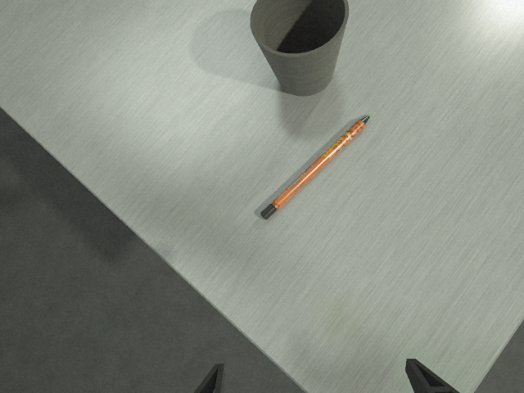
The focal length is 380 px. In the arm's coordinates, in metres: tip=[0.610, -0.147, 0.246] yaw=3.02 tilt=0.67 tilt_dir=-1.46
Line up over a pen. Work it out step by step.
Pen: pixel (314, 168)
Spot straight below the gripper: (325, 339)
Offset right in the image: about 0.002 m
Offset up in the image: about 0.150 m
Image right, in the arm's axes = (cos(yaw), sin(yaw)) = (cos(3.02), sin(3.02)) = (-0.993, 0.121)
Image up, in the arm's axes = (-sin(yaw), cos(yaw)) = (-0.121, -0.993)
Move = offset right * image right + offset up * image up = 0.002 * (-0.993, 0.121) + 0.150 * (-0.121, -0.993) = (-0.020, -0.149) m
New position = tip + move = (0.610, -0.147) + (-0.020, -0.149) = (0.590, -0.296) m
Distance to move = sqrt((-0.020)^2 + (-0.149)^2) = 0.150 m
Lined up to begin with (within 0.02 m)? 0.150 >= 0.02, so no
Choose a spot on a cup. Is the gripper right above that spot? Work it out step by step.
Cup: pixel (300, 36)
Spot straight below the gripper: (325, 339)
Offset right in the image: about -0.002 m
Offset up in the image: about 0.291 m
Image right, in the arm's axes = (cos(yaw), sin(yaw)) = (cos(3.02), sin(3.02)) = (-0.993, 0.121)
Image up, in the arm's axes = (-sin(yaw), cos(yaw)) = (-0.121, -0.993)
Move = offset right * image right + offset up * image up = -0.002 * (-0.993, 0.121) + 0.291 * (-0.121, -0.993) = (-0.033, -0.289) m
New position = tip + move = (0.610, -0.147) + (-0.033, -0.289) = (0.577, -0.436) m
Distance to move = sqrt((-0.033)^2 + (-0.289)^2) = 0.291 m
Lined up (within 0.02 m)? 0.291 >= 0.02, so no
